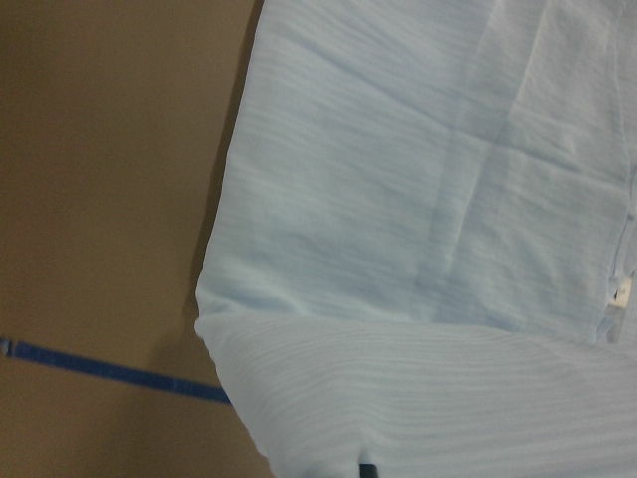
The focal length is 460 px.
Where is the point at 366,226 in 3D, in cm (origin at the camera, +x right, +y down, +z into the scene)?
(3.5, -1.1, 33.5)

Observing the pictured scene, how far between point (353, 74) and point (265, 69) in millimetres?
62

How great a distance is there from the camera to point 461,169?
13.74 inches

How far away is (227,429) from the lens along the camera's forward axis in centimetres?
32.3

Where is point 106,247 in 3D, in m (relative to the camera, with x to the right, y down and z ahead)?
(-0.136, 0.004, 0.295)

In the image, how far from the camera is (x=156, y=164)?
0.30 meters

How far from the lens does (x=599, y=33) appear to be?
1.209 feet

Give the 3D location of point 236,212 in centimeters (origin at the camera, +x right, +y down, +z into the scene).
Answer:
(-5.5, -2.0, 31.0)

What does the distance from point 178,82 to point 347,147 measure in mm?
120

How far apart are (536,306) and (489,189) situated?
10.6 centimetres

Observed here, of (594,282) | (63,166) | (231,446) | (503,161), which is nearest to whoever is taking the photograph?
(63,166)

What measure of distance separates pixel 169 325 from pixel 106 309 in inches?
1.59

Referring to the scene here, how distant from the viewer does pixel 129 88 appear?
11.40 inches

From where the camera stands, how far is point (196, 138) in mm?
302

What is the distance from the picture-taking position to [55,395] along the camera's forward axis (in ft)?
0.97

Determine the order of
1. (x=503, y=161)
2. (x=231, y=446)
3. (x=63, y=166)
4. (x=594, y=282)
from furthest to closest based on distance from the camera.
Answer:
(x=594, y=282), (x=503, y=161), (x=231, y=446), (x=63, y=166)

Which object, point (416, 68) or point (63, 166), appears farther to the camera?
point (416, 68)

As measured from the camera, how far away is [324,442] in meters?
0.17

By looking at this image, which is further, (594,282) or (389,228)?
(594,282)

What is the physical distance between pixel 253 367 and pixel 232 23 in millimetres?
221

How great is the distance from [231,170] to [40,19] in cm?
14.1

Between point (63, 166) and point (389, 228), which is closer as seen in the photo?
point (63, 166)

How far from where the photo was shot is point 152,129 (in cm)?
29.5
